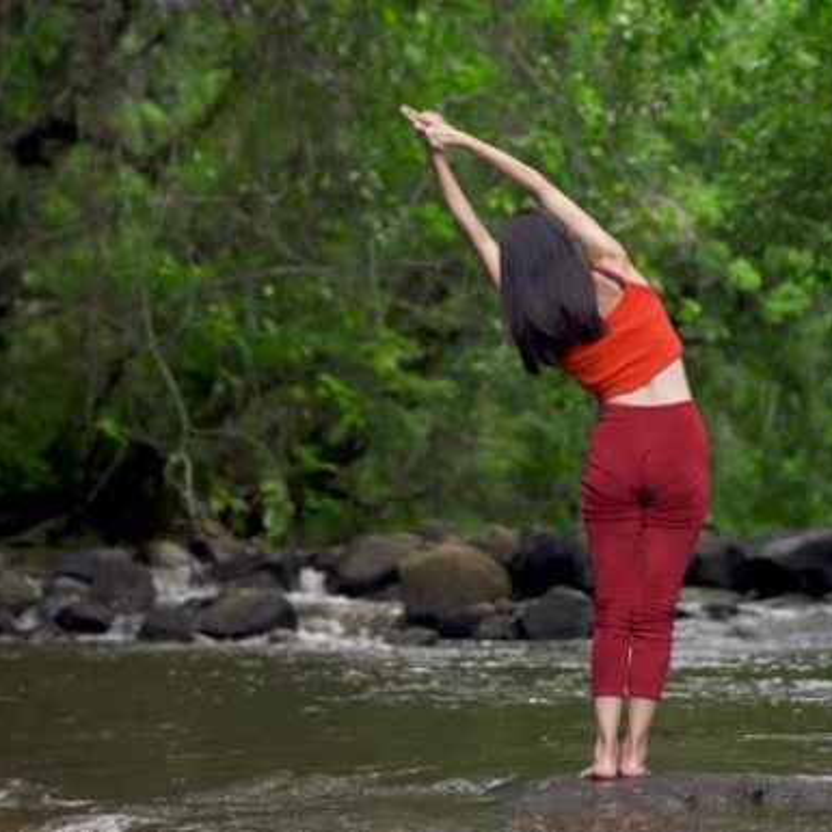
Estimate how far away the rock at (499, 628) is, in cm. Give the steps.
Edge pixels: (474, 628), (519, 628)
True span ≈ 32.7 cm
Span in pixels = 519 − 474 = 45 px
Focal length ≈ 2350 px
Distance = focal length × true span ÷ span in pixels = 2350 × 32.7 ÷ 45 = 1707.7 cm
